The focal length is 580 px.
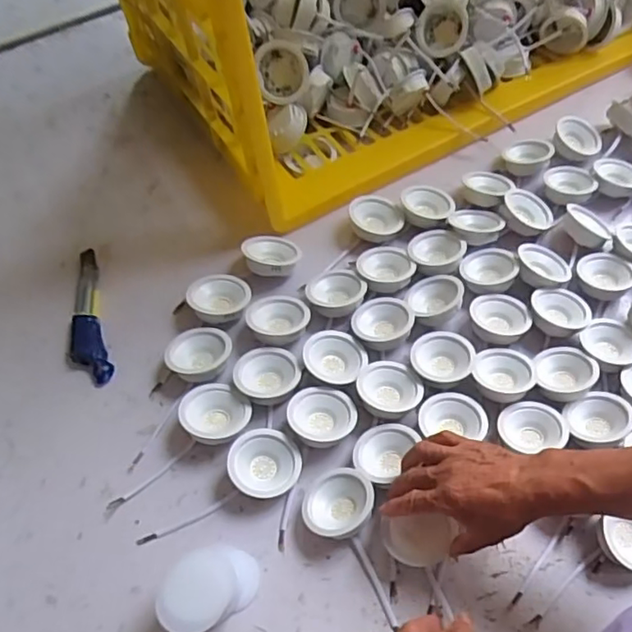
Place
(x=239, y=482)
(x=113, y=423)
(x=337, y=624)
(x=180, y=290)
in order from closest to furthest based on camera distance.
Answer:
(x=337, y=624)
(x=239, y=482)
(x=113, y=423)
(x=180, y=290)

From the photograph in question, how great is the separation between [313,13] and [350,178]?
0.230 meters

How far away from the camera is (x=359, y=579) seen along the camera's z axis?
0.540 meters

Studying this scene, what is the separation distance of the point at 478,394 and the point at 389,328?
136 mm

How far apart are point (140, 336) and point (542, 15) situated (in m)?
0.778

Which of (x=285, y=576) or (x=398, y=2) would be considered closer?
(x=285, y=576)

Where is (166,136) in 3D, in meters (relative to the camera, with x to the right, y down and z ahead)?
(-0.219, -0.264, 0.963)

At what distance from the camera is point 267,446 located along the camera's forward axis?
60.8cm

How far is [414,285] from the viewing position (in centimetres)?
72.3

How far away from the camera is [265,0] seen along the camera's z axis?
93.4 cm

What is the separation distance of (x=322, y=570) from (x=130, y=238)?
1.655 feet

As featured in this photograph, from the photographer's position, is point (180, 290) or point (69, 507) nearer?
point (69, 507)

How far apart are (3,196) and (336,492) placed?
2.073 ft

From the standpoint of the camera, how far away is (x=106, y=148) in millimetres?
939

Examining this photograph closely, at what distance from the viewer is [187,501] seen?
606 millimetres

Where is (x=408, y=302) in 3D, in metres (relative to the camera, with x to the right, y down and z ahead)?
(0.115, -0.014, 0.715)

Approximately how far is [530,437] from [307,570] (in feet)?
0.893

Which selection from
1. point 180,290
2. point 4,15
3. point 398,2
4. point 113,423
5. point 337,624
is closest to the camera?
point 337,624

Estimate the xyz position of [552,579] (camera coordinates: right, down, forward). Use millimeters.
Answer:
(232, 258, 523)

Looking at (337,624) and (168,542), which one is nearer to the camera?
(337,624)

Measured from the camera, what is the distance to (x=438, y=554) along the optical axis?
0.522m

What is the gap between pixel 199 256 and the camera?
807 mm

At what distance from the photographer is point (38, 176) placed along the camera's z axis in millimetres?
908
